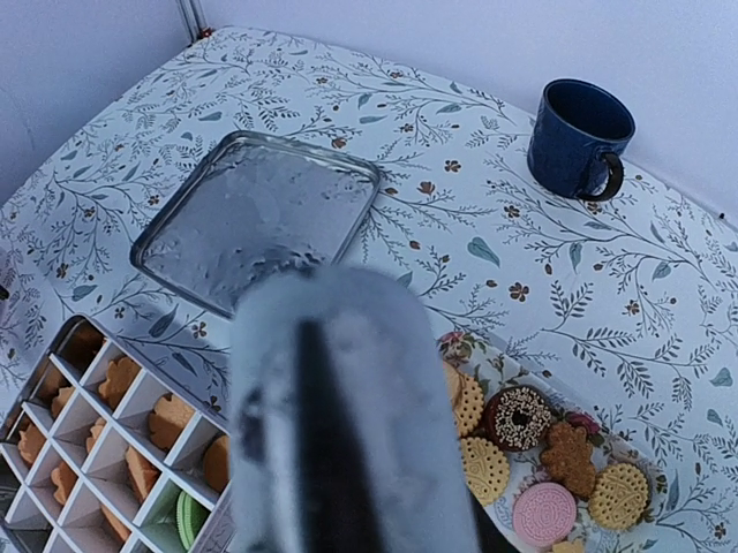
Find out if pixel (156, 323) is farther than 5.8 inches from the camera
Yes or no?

Yes.

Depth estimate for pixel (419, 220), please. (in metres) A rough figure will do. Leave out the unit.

0.33

